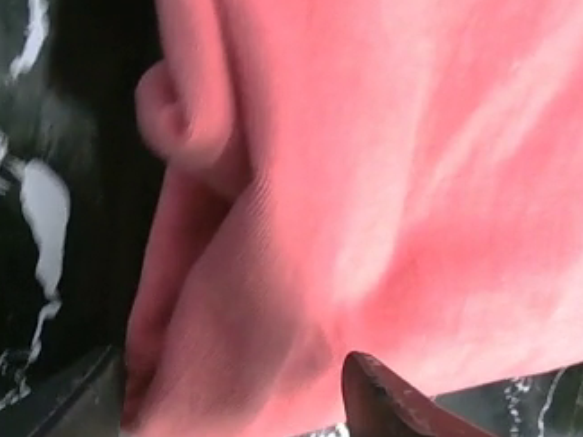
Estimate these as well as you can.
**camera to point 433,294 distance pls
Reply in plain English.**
Roughly 17.4 cm from the viewpoint.

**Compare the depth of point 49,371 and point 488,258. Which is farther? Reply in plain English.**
I'd go with point 488,258.

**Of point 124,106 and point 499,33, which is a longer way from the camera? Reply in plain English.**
Point 499,33 is the more distant one.

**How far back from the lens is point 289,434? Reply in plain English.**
Maybe 15.7 cm.

